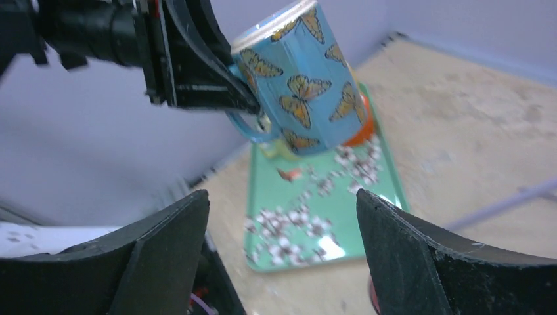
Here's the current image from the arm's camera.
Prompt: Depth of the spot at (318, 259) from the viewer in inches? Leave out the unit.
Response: 19.3

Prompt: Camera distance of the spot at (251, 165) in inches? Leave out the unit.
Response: 26.9

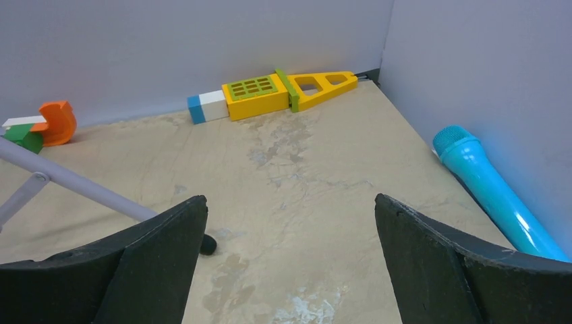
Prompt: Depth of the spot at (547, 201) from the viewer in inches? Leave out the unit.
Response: 11.3

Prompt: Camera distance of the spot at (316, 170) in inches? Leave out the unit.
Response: 14.9

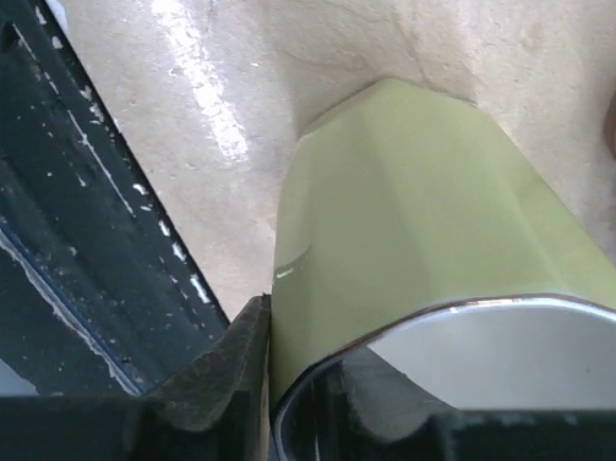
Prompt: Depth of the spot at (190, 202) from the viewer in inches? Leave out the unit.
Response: 8.2

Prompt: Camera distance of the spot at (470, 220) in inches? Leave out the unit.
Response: 4.5

